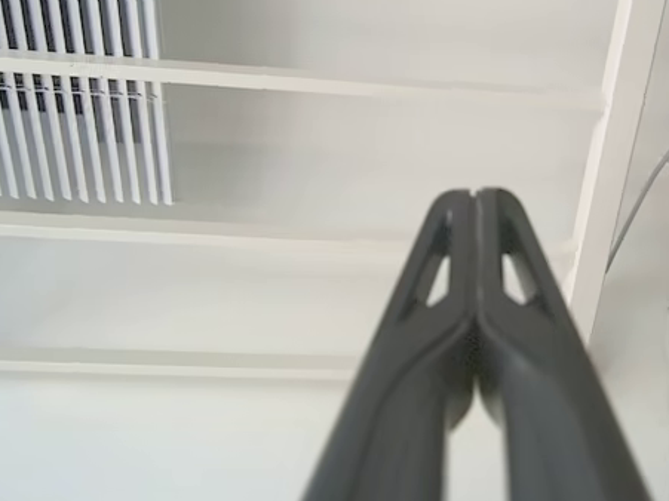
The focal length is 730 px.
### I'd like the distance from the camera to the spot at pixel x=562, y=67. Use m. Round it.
I'd estimate 0.82 m.

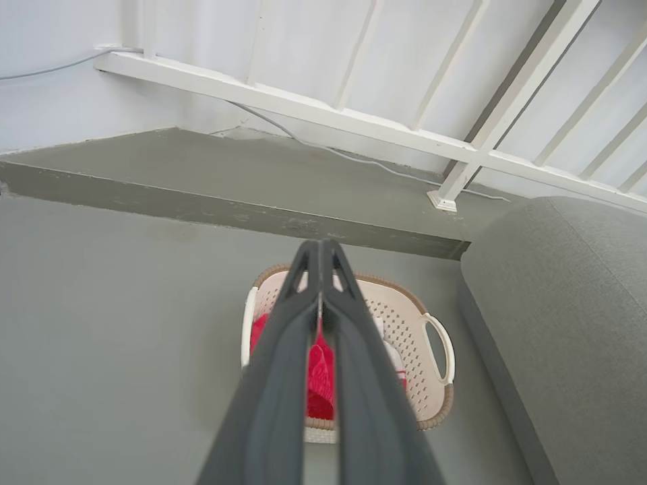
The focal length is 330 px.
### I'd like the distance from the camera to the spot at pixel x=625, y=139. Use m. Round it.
I'd estimate 0.91 m.

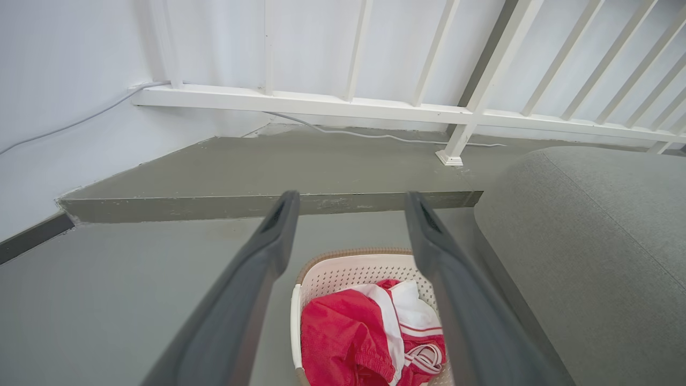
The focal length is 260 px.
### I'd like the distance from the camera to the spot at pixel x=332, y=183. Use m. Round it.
I'd estimate 0.72 m.

